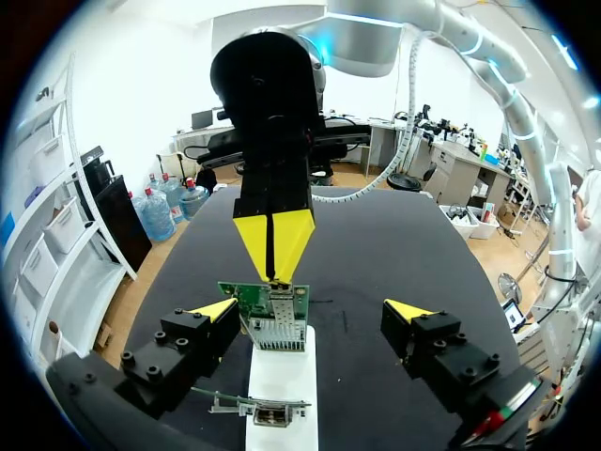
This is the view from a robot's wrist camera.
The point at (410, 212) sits 480 mm from the camera.
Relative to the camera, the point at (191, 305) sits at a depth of 258 mm.
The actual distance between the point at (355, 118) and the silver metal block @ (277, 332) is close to 2533 mm.
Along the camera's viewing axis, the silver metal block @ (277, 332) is 159 mm out.
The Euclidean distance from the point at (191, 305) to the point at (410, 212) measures 537 mm.
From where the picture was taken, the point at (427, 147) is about 1707 mm away.
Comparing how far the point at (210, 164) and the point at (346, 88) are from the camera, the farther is the point at (346, 88).
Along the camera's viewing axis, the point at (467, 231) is 1446 mm out.
